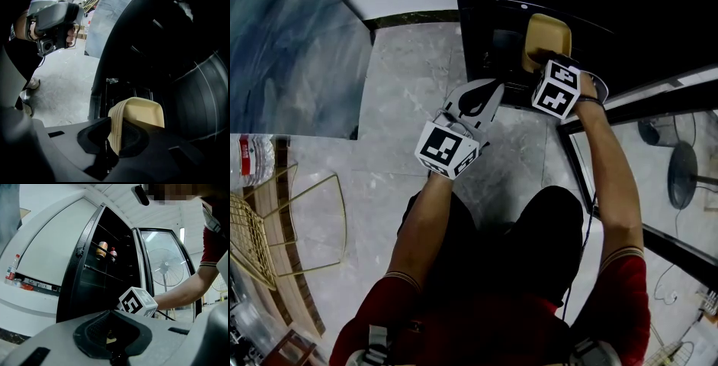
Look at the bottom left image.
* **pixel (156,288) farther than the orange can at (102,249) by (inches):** 2.7
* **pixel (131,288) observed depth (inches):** 6.3
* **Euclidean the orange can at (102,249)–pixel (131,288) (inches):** 9.6
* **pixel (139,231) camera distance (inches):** 19.6
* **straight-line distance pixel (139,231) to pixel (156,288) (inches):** 19.0
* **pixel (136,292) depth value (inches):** 5.8
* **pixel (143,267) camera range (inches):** 15.6
